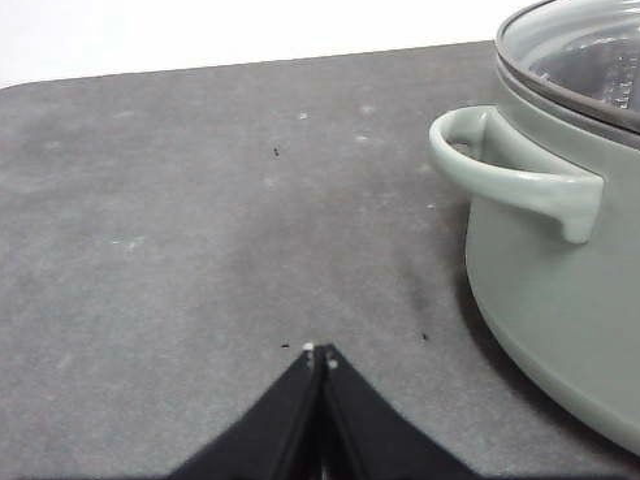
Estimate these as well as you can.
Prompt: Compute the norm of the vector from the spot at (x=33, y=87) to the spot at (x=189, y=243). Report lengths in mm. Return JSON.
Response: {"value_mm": 436}

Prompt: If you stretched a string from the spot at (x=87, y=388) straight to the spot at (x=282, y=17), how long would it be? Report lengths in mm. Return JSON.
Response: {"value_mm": 545}

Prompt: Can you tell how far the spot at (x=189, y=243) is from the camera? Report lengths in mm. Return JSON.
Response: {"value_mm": 392}

